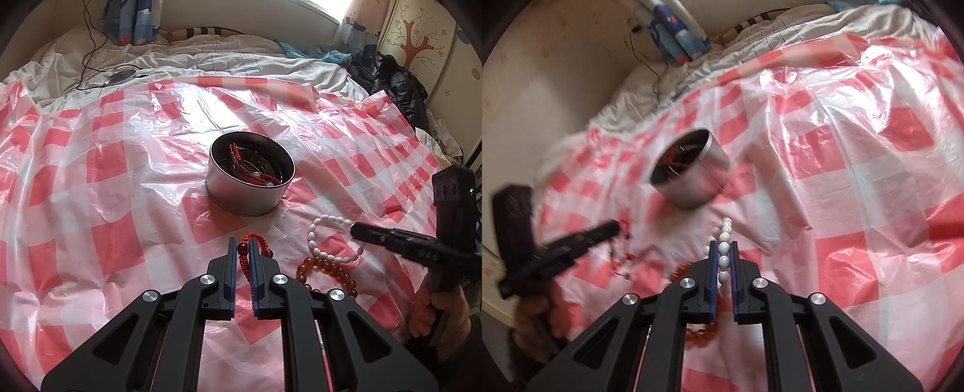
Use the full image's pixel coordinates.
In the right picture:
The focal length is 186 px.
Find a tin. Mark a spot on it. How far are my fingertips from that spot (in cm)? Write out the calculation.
Where the fingertips would meet: at (725, 253), depth ≈ 12.9 cm
Tin: at (702, 184), depth ≈ 19.9 cm
Ahead = object depth − fingertip depth = 19.9 − 12.9 = 7.0 cm
Right of the fingertips ≈ -2.5 cm
Down from the fingertips ≈ -5.6 cm
Total distance = √(ahead² + right² + down²) = √(7.0² + (-2.5)² + (-5.6)²) = 9.3 cm
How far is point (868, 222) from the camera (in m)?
0.106
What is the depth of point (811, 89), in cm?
21.1
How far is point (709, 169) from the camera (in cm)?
19.7
